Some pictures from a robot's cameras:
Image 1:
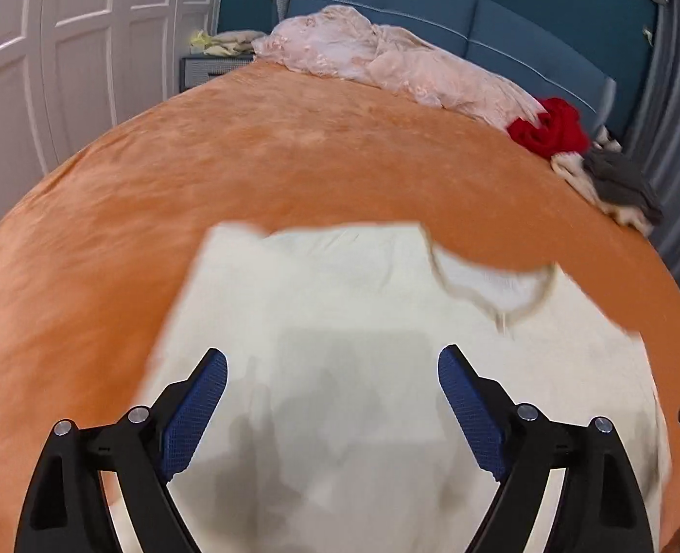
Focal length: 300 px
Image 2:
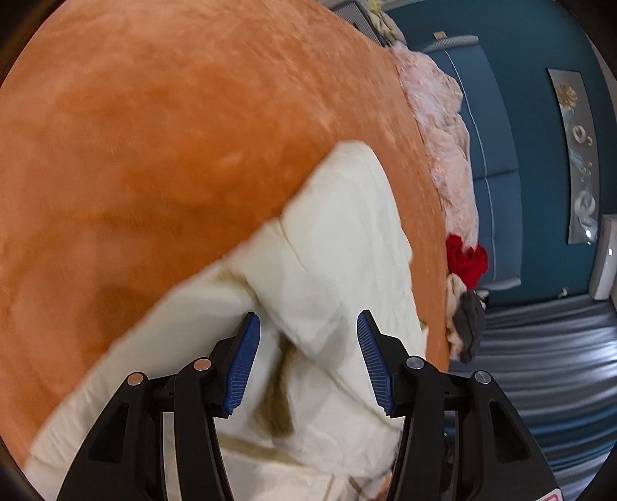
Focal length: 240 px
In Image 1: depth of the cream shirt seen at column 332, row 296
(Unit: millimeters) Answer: 209 mm.
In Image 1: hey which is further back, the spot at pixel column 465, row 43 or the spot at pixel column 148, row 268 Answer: The spot at pixel column 465, row 43.
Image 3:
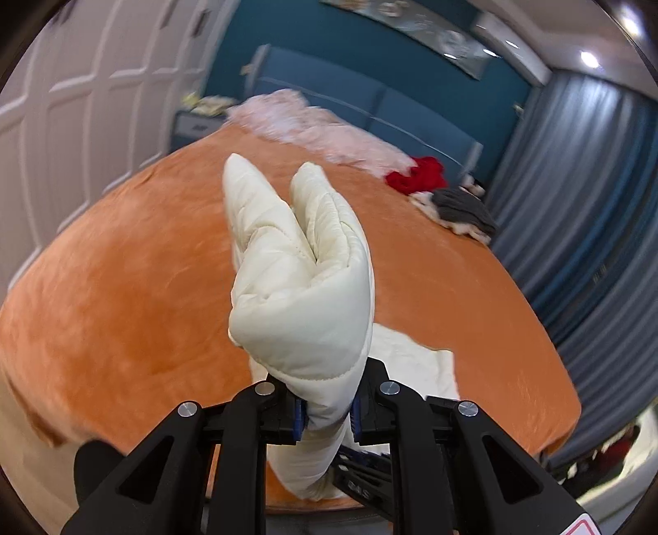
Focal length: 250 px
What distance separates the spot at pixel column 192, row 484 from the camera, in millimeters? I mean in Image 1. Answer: 120 mm.
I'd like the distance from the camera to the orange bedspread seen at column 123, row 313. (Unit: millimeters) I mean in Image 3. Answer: 288 mm.
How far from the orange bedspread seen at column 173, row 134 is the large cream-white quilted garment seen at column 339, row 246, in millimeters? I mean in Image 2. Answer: 135 mm.
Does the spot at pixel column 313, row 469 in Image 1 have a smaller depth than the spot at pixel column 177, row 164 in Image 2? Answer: No.
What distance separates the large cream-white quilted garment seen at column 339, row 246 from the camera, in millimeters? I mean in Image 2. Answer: 171 mm.
